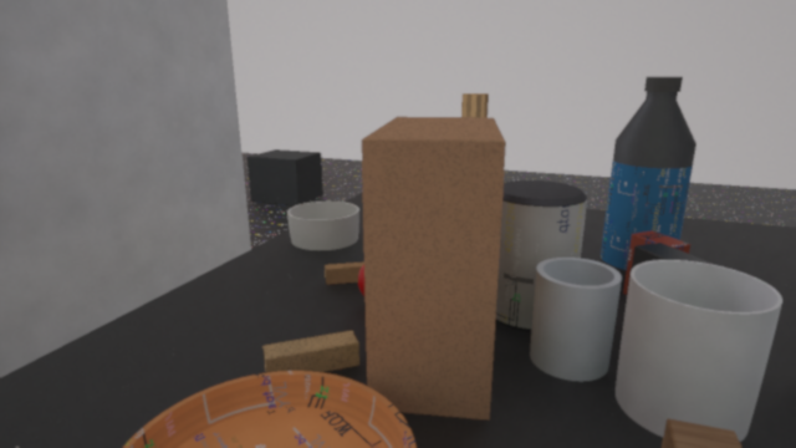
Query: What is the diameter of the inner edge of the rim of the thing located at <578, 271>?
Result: Roughly 5 cm
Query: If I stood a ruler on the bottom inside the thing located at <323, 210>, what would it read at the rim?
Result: Roughly 3 cm
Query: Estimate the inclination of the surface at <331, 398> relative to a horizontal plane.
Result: Roughly 72 degrees
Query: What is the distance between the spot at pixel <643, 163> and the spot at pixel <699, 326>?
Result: Roughly 23 cm
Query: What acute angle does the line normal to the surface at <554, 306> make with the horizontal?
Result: Roughly 0 degrees
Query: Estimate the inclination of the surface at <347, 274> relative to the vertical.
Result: Roughly 1 degree
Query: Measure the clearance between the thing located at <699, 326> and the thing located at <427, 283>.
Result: Roughly 8 cm
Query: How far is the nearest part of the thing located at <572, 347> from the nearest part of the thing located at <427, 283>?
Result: Roughly 3 cm
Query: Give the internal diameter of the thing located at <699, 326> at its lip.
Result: Roughly 7 cm
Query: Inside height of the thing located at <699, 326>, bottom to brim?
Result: Roughly 7 cm
